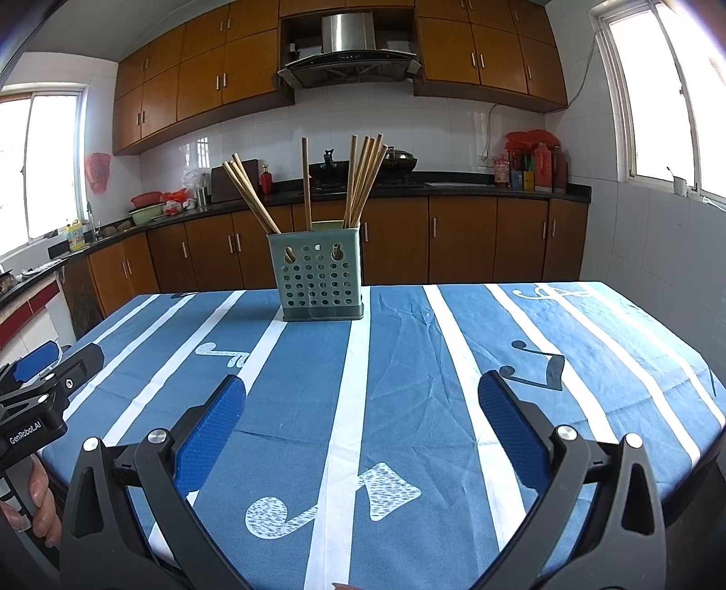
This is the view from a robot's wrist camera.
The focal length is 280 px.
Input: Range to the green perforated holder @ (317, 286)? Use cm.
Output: About 41.0 centimeters.
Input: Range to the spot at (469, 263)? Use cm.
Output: About 155.6 centimeters.
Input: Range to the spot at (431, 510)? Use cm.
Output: About 15.5 centimeters.
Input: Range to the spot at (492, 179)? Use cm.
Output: About 184.3 centimeters.
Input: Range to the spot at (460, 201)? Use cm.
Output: About 141.6 centimeters.
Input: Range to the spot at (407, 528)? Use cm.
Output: About 14.4 centimeters.
